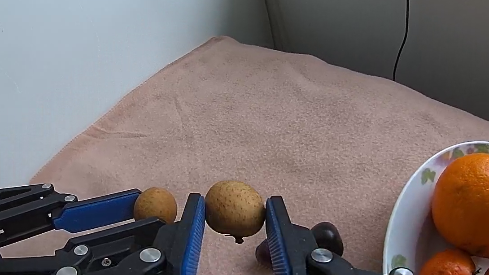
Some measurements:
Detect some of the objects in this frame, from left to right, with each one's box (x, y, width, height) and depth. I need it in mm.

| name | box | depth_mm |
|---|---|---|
| dark purple grape | [255, 240, 17, 29] | 166 |
| dark purple grape | [311, 222, 33, 34] | 154 |

